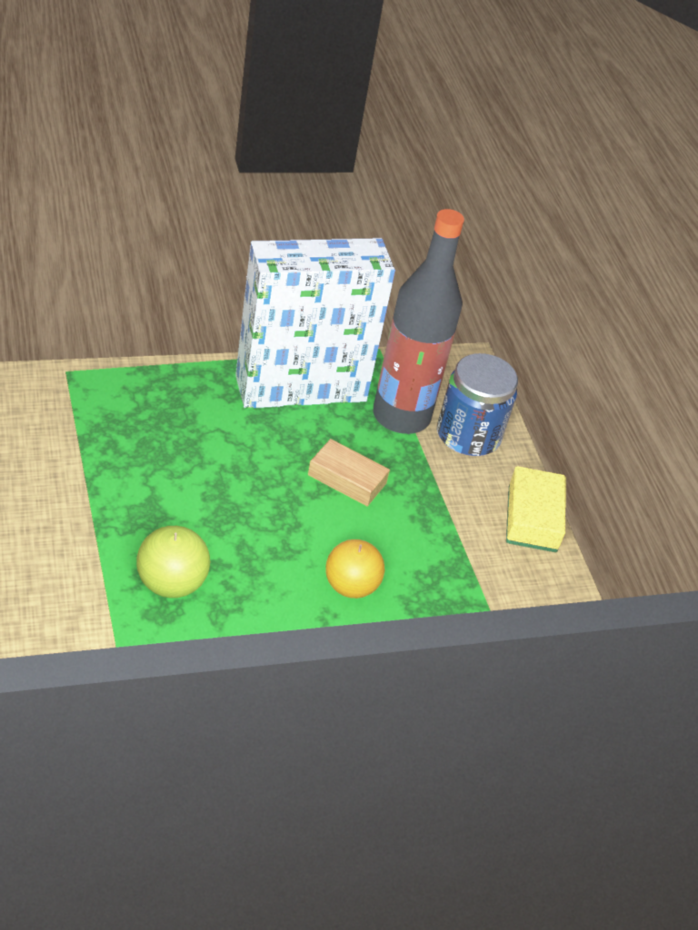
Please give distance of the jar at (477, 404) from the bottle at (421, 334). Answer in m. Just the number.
0.11
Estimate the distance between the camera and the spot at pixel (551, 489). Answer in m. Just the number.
1.53
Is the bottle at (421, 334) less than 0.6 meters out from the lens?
Nope
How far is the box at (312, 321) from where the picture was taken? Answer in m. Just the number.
1.51
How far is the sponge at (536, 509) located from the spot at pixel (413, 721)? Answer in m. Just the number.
0.80
